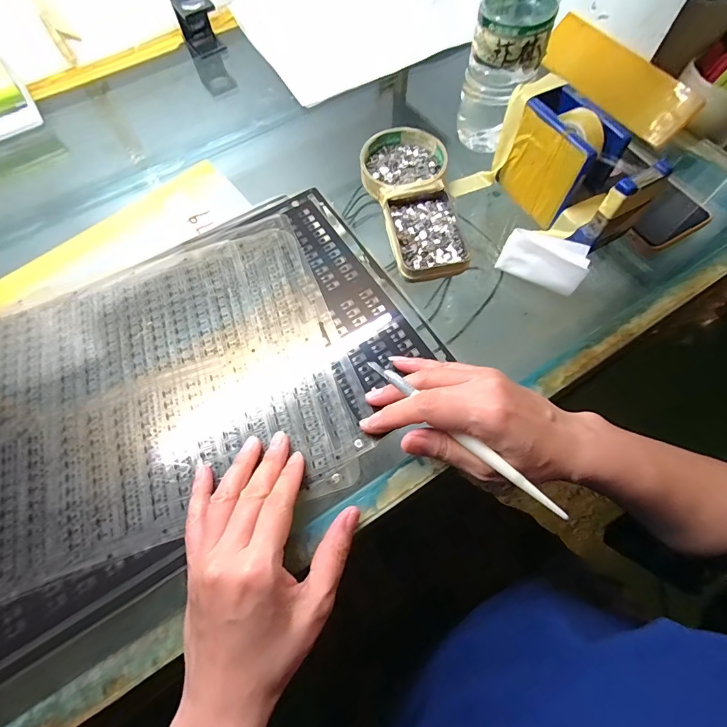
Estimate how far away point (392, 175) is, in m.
0.379
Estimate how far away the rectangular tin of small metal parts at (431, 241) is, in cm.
35.7
